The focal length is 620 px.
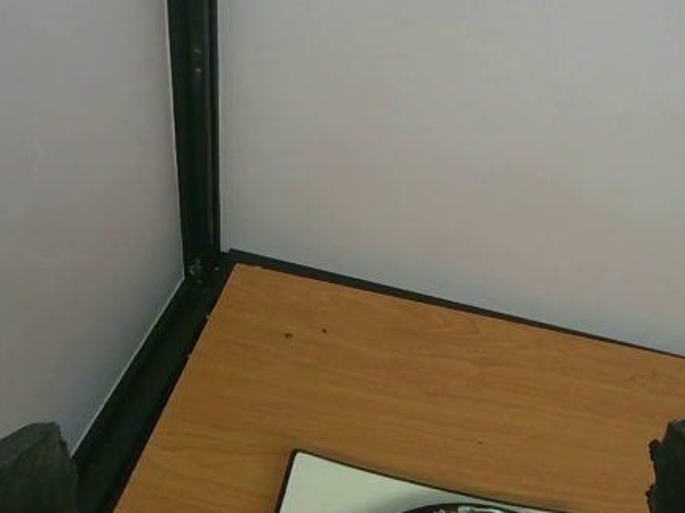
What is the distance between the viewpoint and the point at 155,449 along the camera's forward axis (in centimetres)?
44.0

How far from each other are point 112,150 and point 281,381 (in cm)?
21.8

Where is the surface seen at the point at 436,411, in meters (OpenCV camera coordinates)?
(0.075, 0.123, 0.493)

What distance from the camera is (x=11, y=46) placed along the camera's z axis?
1.007 ft

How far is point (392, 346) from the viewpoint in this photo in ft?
1.765

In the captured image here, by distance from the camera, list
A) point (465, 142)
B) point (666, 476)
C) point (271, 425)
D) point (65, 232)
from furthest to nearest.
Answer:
point (465, 142), point (271, 425), point (65, 232), point (666, 476)

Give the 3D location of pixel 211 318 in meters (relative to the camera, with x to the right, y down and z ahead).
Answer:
(-0.113, 0.054, 0.539)

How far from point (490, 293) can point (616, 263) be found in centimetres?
11.8

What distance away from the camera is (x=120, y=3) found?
1.291 feet

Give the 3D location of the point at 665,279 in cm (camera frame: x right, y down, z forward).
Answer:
(28.8, 2.0, 54.3)

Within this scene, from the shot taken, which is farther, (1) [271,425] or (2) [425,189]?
(2) [425,189]

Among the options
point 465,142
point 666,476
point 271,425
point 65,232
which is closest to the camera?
point 666,476

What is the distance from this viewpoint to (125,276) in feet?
1.645

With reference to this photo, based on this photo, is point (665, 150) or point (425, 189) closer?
point (665, 150)

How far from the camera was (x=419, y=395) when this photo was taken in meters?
0.503

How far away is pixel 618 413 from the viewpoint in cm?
51.3

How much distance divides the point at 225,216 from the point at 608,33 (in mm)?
374

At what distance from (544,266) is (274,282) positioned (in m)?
0.249

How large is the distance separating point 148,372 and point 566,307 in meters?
0.389

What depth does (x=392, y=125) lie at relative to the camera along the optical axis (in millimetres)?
506

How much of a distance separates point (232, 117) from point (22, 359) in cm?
26.0

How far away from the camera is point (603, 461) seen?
18.70 inches

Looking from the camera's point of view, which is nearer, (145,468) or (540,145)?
(145,468)
